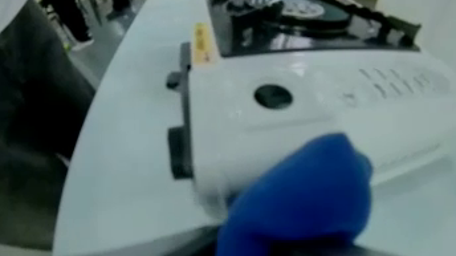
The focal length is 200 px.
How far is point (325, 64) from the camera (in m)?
0.13
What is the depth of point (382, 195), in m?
0.16
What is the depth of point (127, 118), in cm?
20.6
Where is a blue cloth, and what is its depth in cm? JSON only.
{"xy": [292, 194], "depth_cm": 7.9}
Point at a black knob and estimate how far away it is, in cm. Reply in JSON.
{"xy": [273, 94], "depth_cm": 11.0}
